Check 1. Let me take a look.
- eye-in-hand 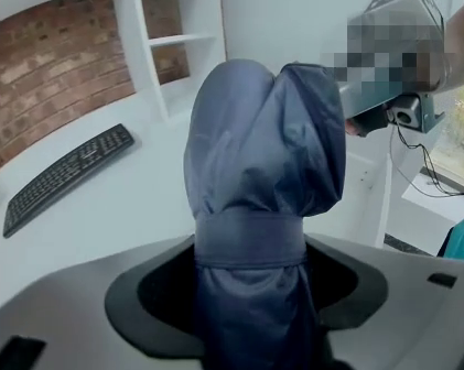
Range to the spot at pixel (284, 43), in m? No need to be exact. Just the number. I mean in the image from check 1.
0.57
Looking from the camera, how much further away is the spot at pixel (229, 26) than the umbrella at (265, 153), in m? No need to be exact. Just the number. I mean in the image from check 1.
0.57
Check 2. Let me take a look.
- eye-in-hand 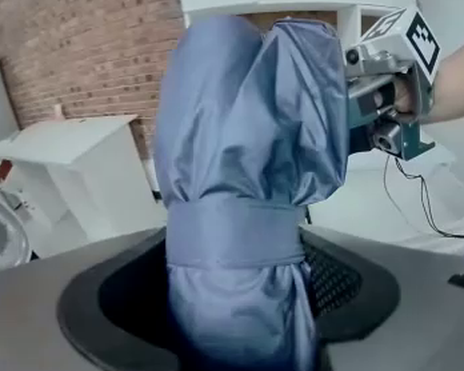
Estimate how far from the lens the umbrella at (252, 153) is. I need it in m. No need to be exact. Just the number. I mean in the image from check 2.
0.09
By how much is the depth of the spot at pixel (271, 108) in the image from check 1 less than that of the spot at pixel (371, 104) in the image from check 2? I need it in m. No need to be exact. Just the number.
0.06
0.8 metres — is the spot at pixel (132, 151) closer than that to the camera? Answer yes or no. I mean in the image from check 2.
No.
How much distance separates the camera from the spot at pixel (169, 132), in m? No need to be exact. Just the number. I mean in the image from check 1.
0.45
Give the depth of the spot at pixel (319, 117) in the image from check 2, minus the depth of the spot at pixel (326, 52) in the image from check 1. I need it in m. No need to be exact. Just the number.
-0.39
